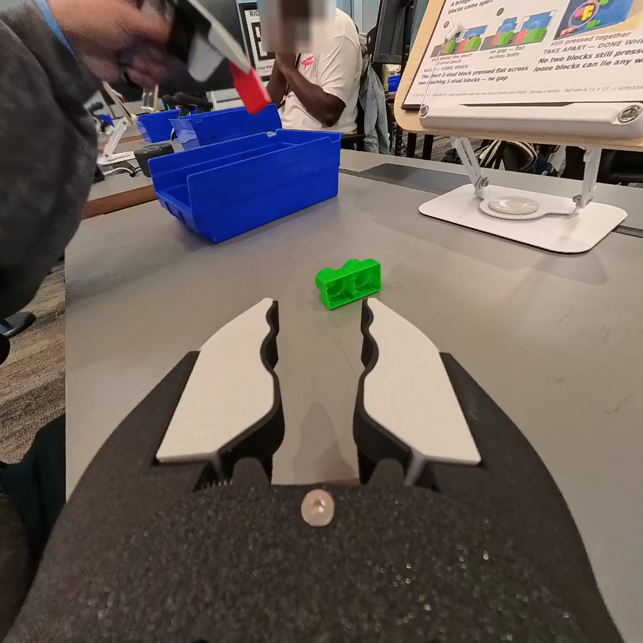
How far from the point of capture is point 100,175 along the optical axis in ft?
2.45

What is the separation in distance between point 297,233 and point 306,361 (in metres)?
0.26

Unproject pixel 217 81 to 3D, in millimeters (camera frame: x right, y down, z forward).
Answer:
(-1260, -2917, 3279)

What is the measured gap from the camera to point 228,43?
1.026ft

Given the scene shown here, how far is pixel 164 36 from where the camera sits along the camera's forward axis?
29.9 centimetres

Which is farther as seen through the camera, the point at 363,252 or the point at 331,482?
the point at 363,252

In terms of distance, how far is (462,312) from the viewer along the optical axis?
25.7 cm

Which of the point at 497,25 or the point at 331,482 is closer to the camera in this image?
the point at 331,482

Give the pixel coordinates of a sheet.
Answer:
(521, 52)

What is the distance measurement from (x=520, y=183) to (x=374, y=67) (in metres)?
1.15

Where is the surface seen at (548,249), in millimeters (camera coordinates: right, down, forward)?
(264, -83, 313)

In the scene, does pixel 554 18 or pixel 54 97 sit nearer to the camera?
pixel 554 18

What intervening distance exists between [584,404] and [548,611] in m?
0.20

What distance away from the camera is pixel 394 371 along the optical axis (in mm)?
84

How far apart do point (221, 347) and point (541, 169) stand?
246.4cm

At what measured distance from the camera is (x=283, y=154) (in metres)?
0.42

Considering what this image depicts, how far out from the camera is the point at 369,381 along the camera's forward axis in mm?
81

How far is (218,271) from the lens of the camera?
14.32 inches

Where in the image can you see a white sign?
(252, 42)
